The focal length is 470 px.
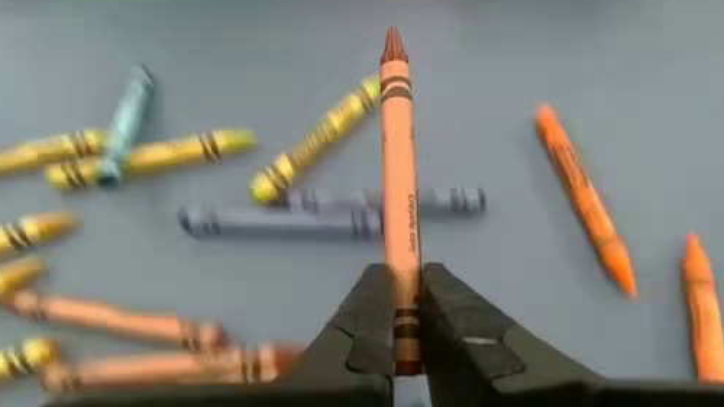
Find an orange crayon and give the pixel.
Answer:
[398, 160]

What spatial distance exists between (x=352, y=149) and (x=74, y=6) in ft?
0.723

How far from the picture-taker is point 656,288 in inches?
6.70

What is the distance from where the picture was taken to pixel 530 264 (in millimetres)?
179

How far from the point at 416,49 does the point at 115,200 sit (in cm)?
16.8

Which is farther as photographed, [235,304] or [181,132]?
[181,132]

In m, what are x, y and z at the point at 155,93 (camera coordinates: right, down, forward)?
(-0.108, -0.057, 0.246)

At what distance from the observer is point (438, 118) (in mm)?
227

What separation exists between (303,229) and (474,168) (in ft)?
0.259

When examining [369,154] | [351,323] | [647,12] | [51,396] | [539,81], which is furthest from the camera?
[647,12]

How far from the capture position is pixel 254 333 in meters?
0.168

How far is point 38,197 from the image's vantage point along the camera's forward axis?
0.209m

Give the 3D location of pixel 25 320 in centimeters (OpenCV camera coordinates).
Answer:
(-12.6, 4.4, 17.4)

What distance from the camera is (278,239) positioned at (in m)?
0.191

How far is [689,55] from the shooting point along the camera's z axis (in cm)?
24.5

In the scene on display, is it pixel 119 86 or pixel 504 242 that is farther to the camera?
pixel 119 86

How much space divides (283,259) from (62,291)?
0.086 metres

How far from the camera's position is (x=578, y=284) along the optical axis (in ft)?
0.567
